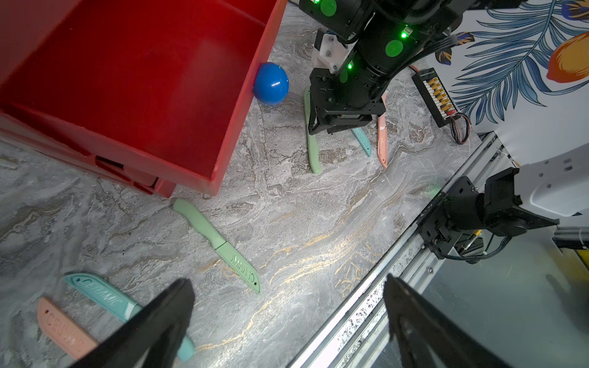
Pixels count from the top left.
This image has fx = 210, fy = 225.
Is the green knife at pixel (230, 254) less than 55 centimeters from where the fingers end? True or false?
True.
How far does the arm still need to advance before the fingertips are even with the teal plastic knife at pixel (89, 284)?
9.8 centimeters.
Lateral offset direction of the teal plastic knife at pixel (89, 284) relative to the TCP: left or right?
Left.
